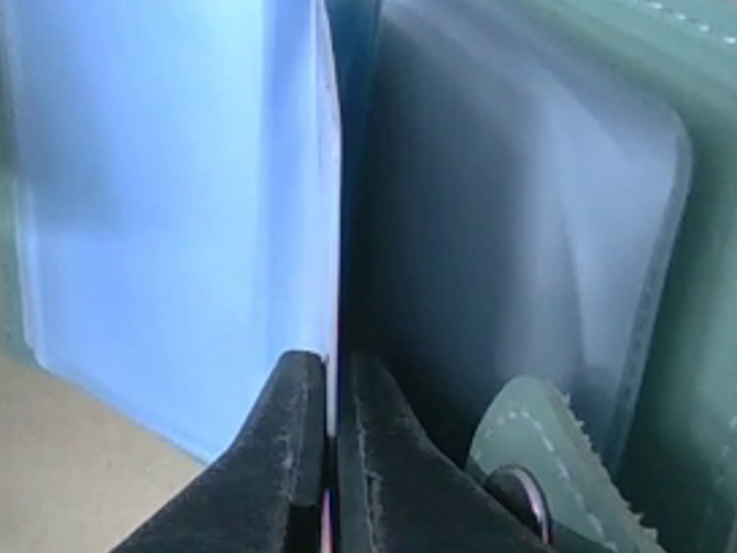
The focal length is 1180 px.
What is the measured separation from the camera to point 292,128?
15.6cm

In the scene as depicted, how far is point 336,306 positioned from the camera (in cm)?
14.4

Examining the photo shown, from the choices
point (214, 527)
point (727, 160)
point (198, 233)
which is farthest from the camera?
point (198, 233)

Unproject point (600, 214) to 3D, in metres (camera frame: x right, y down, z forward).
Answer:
(0.023, -0.006, 0.119)

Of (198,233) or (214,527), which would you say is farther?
(198,233)

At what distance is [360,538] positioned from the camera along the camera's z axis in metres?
0.09

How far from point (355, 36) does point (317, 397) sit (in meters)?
0.05

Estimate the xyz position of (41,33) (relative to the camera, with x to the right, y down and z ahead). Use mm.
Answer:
(-52, -38, 183)

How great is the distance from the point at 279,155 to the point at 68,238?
0.05 meters

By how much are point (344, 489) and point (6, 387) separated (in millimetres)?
160

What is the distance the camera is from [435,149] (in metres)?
0.14

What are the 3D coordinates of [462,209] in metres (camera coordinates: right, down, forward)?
(0.011, -0.008, 0.135)

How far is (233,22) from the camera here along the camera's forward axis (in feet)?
0.51

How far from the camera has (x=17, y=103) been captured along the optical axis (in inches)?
7.62

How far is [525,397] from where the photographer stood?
0.12 meters

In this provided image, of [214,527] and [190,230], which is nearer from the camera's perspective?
[214,527]

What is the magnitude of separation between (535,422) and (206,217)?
0.241 ft

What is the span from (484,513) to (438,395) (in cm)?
5.1

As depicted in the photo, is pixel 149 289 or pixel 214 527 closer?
pixel 214 527

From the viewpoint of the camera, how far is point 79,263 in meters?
0.20

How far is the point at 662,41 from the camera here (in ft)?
0.38

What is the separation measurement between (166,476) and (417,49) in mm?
109

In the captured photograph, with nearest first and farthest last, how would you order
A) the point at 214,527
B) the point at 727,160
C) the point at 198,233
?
the point at 214,527 → the point at 727,160 → the point at 198,233
